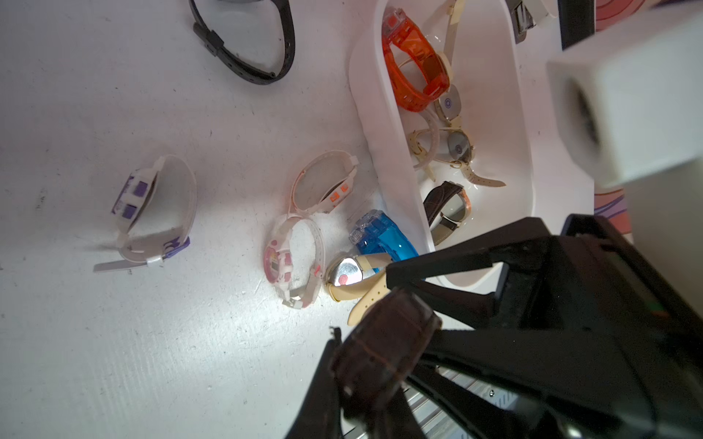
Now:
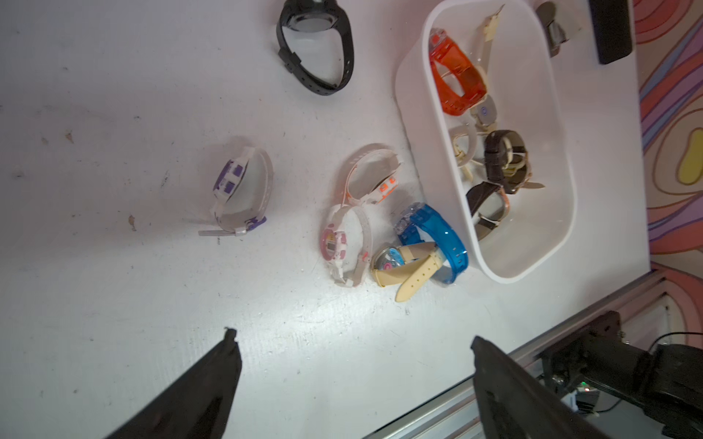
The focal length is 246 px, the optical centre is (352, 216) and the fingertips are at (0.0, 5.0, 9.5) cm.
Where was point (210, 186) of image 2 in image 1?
[109, 205]
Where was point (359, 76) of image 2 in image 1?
[306, 60]
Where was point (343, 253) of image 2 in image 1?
[288, 275]
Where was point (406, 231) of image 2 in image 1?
[362, 240]
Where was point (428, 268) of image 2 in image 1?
[383, 285]
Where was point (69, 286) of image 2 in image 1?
out of view
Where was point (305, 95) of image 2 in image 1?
[236, 84]
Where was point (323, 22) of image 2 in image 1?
out of view
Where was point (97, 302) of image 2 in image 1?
out of view
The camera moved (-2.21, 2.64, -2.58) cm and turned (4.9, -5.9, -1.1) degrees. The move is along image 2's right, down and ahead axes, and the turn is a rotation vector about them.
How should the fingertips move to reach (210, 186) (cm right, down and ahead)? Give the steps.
Match in image 1: (109, 205)
Lens distortion: small
Corrected for the turn = (109, 205) rotated by (-4.9, 5.9, 1.1) degrees = (155, 222)
Parallax in x = 155 - 210 = -55 px
Pixels from centre = 155 - 352 = -197 px
Depth = (focal length × move right - pixels from centre × move ahead) / parallax = (246 × (-2.21) - (-197) × (-2.58)) / (-55) = (-543.66 - 508.26) / (-55) = -1051.92 / (-55) = 19.1 cm
Right of the camera = (x - centre x) × depth / focal length = (210 - 352) × 19.1 / 246 = -11.0 cm
Down from the camera = (y - centre y) × depth / focal length = (186 - 216) × 19.1 / 246 = -2.3 cm
Offset = (right, down, depth) - fingertips = (-11.0, -2.3, 19.1) - (0.0, 5.0, 9.5) = (-11.0, -7.3, 9.6) cm
If I closed now, would that point be between the fingertips? no
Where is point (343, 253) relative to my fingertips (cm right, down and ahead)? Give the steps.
Match in image 1: (288, 275)
Lens distortion: small
Corrected for the turn = (288, 275) rotated by (-4.9, 5.9, 1.1) degrees = (312, 295)
Parallax in y = 295 - 253 = 42 px
Pixels from centre = 295 - 216 = 79 px
Depth = (focal length × move down - pixels from centre × move ahead) / parallax = (246 × 2.64 - 79 × (-2.58)) / 42 = (649.44 - (-203.82)) / 42 = 853.26 / 42 = 20.3 cm
Right of the camera ≈ -0.7 cm
Down from the camera ≈ 2.9 cm
Offset = (right, down, depth) - fingertips = (-0.7, 2.9, 20.3) - (0.0, 5.0, 9.5) = (-0.7, -2.1, 10.8) cm
If I closed now, would that point be between the fingertips? no
